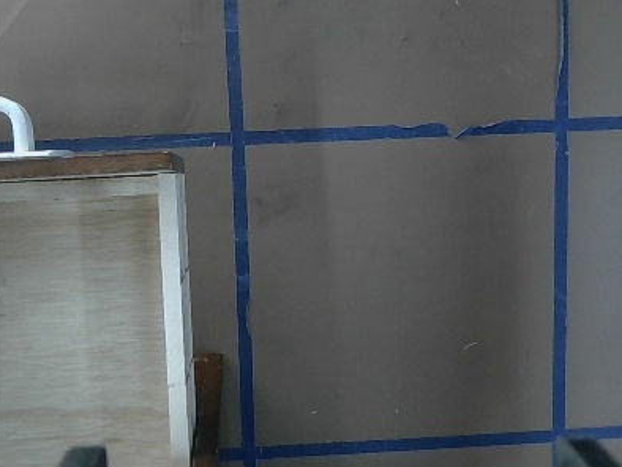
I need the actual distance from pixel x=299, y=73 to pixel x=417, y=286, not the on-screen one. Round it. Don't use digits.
eighteen centimetres
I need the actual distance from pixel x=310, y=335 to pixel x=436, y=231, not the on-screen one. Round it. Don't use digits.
twelve centimetres
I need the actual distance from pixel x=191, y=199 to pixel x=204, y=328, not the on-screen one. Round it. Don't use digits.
ten centimetres
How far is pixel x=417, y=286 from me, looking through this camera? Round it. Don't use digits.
fifty-five centimetres
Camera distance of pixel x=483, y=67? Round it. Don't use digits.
fifty-two centimetres
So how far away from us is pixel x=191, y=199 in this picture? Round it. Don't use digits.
fifty-two centimetres
